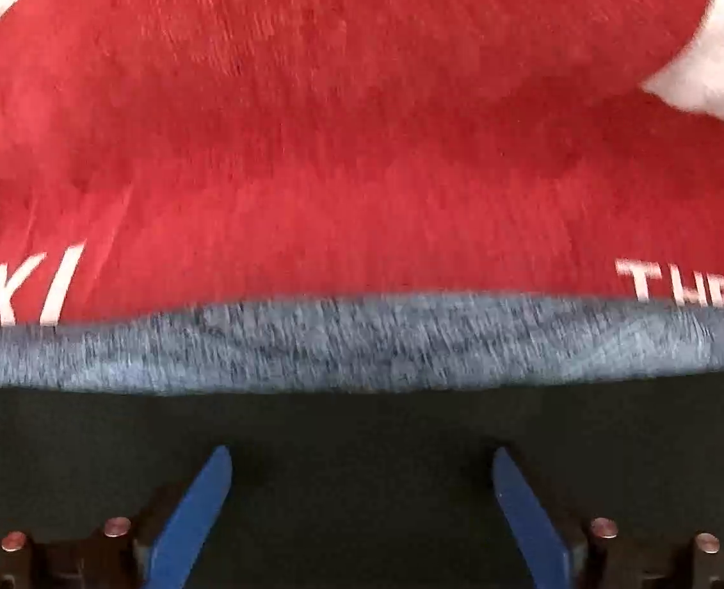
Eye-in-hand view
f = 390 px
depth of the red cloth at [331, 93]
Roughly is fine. About 13 centimeters.
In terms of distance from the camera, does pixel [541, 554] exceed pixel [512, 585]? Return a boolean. False
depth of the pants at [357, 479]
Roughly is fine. About 12 centimeters.
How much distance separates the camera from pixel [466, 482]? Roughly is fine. About 12 centimeters.
